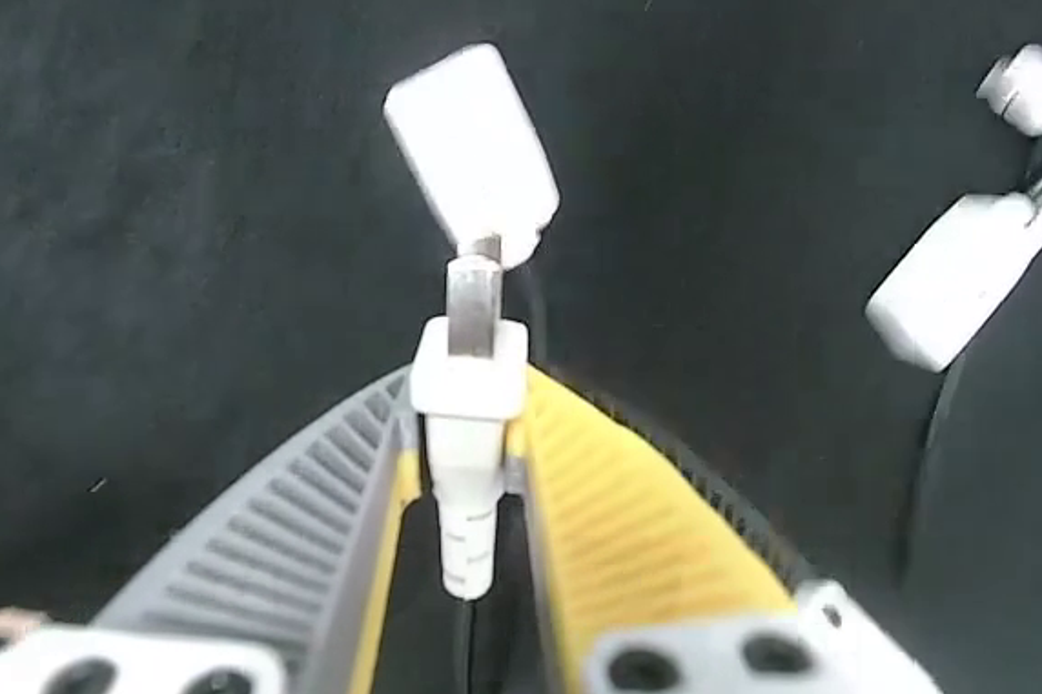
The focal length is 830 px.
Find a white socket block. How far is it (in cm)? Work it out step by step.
Location: (472, 164)
Edges: (432, 65), (527, 256)
Size in pixels = sqrt((527 - 432)**2 + (256 - 65)**2) = 213 px
Physical size ~ 6.1 cm
Distance from the camera = focal length * physical size / size in pixels = 830 * 6.1 / 213 = 23.8 cm
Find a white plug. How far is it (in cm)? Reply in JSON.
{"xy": [467, 365], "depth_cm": 12.0}
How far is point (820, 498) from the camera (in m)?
0.309
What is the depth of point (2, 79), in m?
0.204
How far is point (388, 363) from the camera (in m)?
0.247
